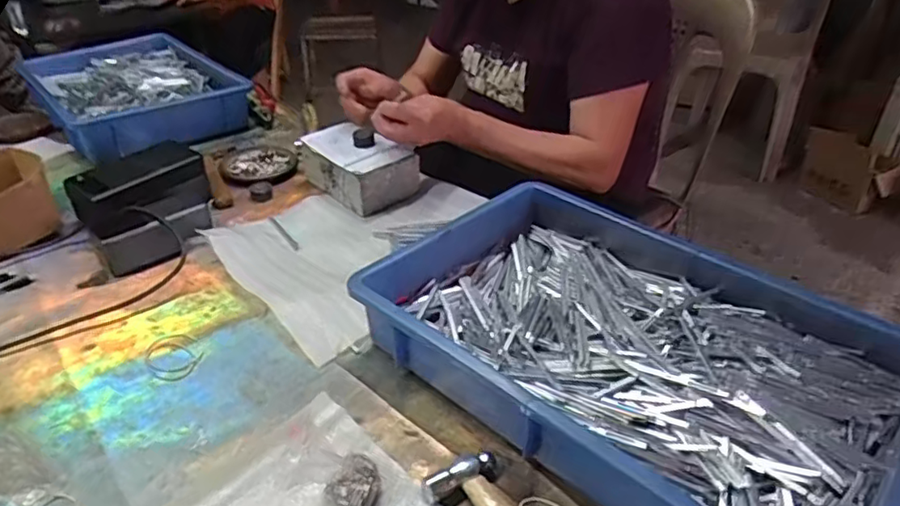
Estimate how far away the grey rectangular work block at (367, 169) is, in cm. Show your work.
Edges: (297, 141), (416, 192)
True size ≈ 18.2 cm
Size in pixels = sqrt((416 - 297)^2 + (192 - 141)^2) = 129 px
Focal length ≈ 620 px
Distance from the camera = focal length * true size / size in pixels = 620 * 18.2 / 129 = 87.5 cm
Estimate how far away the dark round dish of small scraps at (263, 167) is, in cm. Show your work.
Edges: (219, 168), (298, 162)
True size ≈ 12.0 cm
Size in pixels = sqrt((298 - 219)^2 + (168 - 162)^2) = 79 px
Distance from the camera = focal length * true size / size in pixels = 620 * 12.0 / 79 = 94.2 cm
